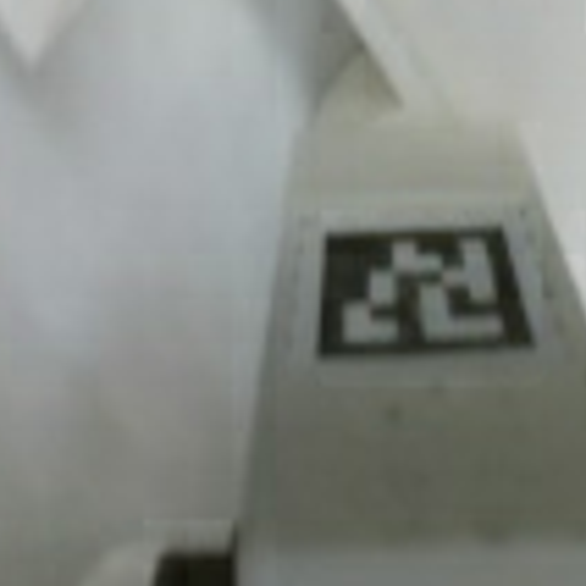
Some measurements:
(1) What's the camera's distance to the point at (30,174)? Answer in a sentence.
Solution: The estimated depth of the point at (30,174) from the camera is 6.0 inches.
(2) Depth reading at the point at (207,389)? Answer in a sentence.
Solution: From the viewpoint of this photo, the point at (207,389) is 6.3 inches away.
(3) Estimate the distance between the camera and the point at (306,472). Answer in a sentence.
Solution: The depth of the point at (306,472) is 2.7 inches.
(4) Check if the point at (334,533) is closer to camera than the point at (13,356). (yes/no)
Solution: Yes
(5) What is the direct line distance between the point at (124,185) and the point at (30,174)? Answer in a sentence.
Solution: Between the point at (124,185) and the point at (30,174), the distance is 0.6 inches.
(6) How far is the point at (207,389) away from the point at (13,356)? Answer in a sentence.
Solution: The point at (207,389) and the point at (13,356) are 1.3 inches apart.
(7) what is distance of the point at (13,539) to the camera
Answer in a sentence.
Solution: Along the camera's viewing axis, the point at (13,539) is 6.6 inches out.
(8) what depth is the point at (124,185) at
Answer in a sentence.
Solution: The depth of the point at (124,185) is 6.0 inches.
